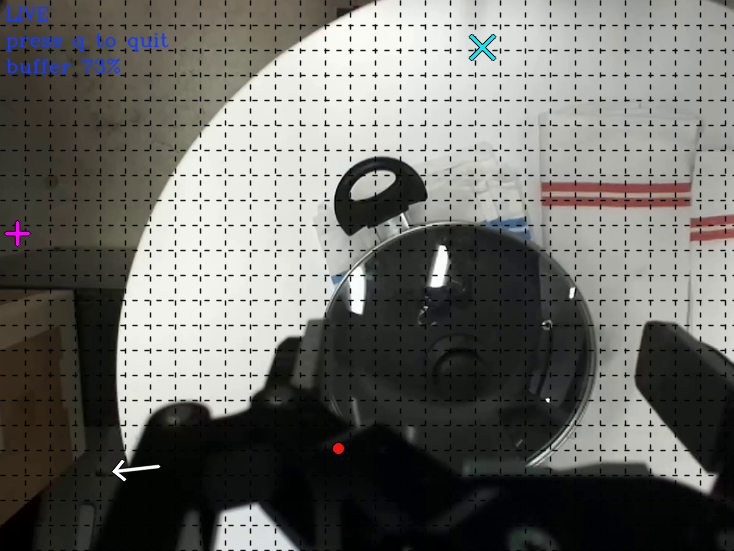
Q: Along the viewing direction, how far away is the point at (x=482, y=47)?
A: 22.6 inches from the camera.
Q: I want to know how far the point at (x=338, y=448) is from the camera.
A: The camera is 3.7 inches from the point at (x=338, y=448).
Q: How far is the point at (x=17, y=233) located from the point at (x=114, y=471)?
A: 31.4 inches or so.
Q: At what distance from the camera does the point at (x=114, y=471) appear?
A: I'd estimate 45.8 inches.
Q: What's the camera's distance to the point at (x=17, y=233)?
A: Maybe 62.0 inches.
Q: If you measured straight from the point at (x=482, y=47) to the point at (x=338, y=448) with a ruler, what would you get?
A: 22.1 inches
